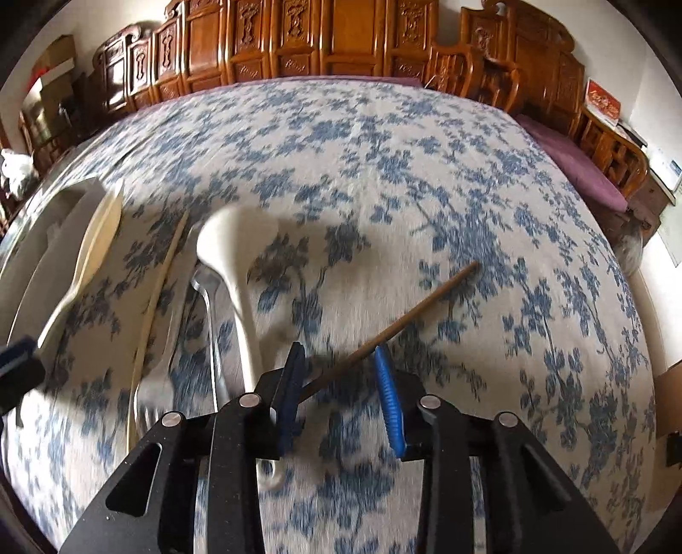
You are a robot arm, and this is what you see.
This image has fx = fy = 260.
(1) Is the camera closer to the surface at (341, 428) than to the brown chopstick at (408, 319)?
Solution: yes
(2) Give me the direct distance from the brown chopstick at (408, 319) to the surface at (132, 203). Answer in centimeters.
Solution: 29.0 cm
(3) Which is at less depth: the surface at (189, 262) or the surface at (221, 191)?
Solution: the surface at (189, 262)
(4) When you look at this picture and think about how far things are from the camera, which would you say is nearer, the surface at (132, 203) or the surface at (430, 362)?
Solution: the surface at (430, 362)
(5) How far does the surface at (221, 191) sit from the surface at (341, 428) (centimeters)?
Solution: 20.5 cm
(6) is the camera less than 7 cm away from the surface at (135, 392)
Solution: no
